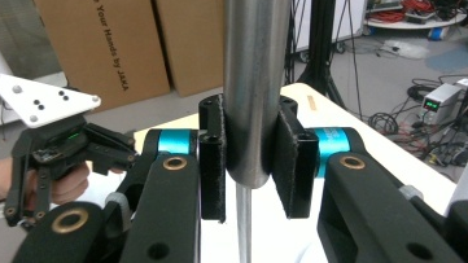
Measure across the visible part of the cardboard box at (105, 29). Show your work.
Actual size ≈ 59.7 cm
Opposite edges: (51, 41), (153, 19)
Size in pixels = √((153 - 51)² + (41 - 19)²) = 104 px
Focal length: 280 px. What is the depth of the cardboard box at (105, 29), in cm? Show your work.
Depth = focal length × actual size / size in pixels = 280 × 59.7 / 104 = 160.7 cm
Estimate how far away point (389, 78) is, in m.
1.964
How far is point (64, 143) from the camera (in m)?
0.281
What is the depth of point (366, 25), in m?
2.572
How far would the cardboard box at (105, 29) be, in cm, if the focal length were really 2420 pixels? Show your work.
Depth = focal length × actual size / size in pixels = 2420 × 59.7 / 104 = 1389.2 cm
